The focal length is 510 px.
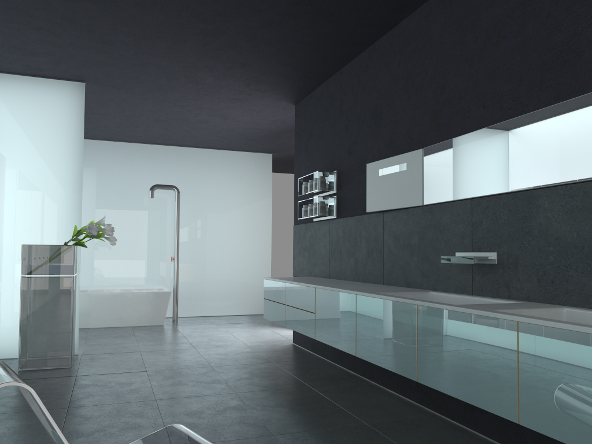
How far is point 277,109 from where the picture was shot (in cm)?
846

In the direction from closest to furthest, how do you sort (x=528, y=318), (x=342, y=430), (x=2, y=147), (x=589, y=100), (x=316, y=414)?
(x=528, y=318) → (x=589, y=100) → (x=342, y=430) → (x=316, y=414) → (x=2, y=147)

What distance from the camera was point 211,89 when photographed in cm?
744

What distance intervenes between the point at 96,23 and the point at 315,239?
3783mm

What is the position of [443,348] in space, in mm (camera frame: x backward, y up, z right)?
(-3273, -739, 939)

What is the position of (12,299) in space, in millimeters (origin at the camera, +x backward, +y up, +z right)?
(-6748, -877, -3733)

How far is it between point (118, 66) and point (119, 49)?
574mm

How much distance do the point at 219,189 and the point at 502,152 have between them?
335 inches

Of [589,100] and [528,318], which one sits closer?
[528,318]

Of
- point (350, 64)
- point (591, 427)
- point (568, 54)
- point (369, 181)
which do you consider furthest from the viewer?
point (350, 64)

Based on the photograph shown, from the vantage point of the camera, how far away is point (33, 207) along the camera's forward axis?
22.5 feet

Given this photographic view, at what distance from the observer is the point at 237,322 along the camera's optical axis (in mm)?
10432

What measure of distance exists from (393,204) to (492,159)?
138 cm

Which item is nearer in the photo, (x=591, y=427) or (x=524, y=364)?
(x=591, y=427)

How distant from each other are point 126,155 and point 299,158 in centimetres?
479

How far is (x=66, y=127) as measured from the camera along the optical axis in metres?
7.05

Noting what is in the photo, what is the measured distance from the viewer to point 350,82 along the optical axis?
6345mm

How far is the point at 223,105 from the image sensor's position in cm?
825

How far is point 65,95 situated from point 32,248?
2.28 metres

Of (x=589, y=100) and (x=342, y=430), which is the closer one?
(x=589, y=100)

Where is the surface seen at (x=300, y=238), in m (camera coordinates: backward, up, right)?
(-7.81, -0.08, 0.07)

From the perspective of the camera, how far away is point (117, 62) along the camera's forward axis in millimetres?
6434

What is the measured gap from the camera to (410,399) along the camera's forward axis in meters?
4.93
